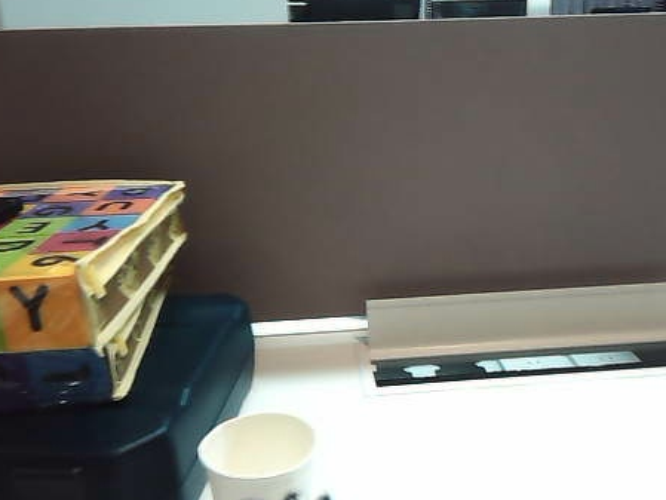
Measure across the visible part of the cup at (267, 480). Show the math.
Physical span ≈ 6.3 cm
Opposite edges: (213, 497), (311, 468)
Span in the image = sqrt((311 - 213)^2 + (497 - 468)^2) = 102 px
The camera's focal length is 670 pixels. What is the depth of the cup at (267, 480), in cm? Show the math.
Distance from the camera = focal length * physical span / span in the image = 670 * 6.3 / 102 = 41.4 cm
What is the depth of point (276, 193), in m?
0.723
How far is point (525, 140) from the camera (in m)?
0.731
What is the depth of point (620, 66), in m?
0.715
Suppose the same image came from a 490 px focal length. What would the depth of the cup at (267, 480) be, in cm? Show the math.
Distance from the camera = focal length * physical span / span in the image = 490 * 6.3 / 102 = 30.3 cm
